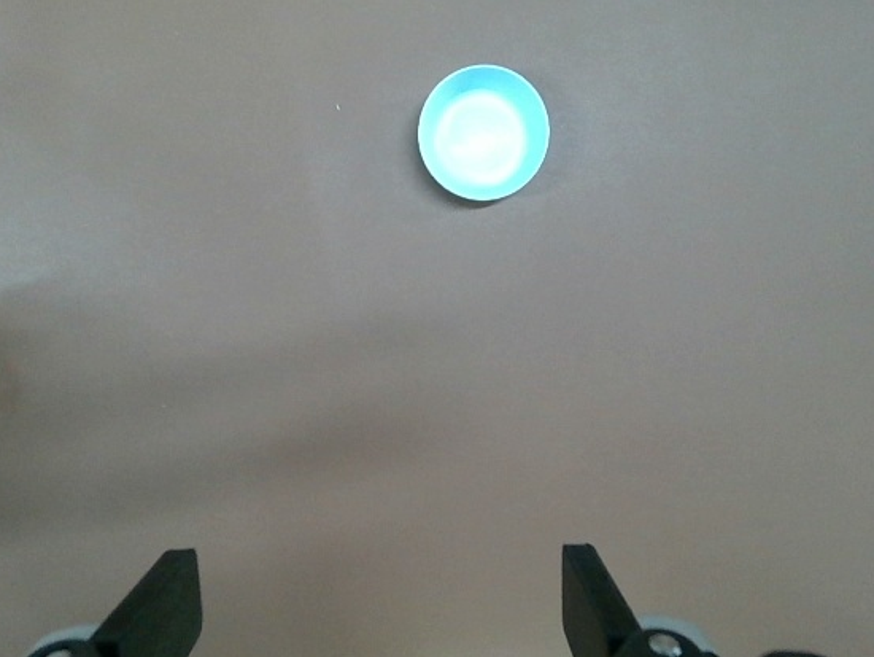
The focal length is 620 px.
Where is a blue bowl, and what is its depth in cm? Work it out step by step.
Pixel: (483, 123)
Edge pixels: (483, 66), (483, 201)
Size in the image = 201 - 66 = 135 px
Physical size ≈ 12.3 cm
Depth = focal length · physical size / size in the image = 620 · 12.3 / 135 = 56.5 cm
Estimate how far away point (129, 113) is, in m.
0.600
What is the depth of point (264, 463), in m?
0.656
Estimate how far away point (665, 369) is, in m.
0.632
